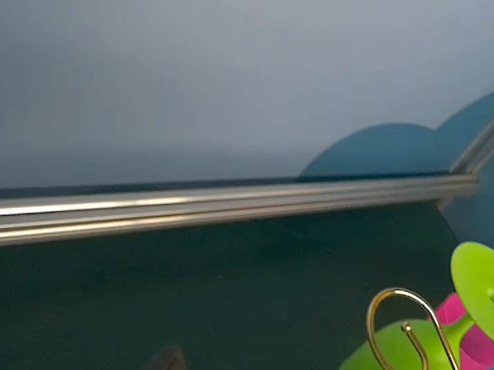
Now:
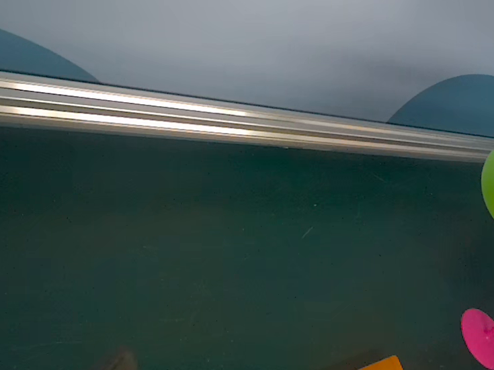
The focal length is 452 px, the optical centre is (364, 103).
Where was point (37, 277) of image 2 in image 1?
out of view
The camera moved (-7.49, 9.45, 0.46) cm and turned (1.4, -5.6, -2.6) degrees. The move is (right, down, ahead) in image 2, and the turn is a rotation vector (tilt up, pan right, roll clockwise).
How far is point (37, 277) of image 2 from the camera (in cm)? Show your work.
In image 1: out of view, so can't triangulate
Estimated depth ~ 37.6 cm
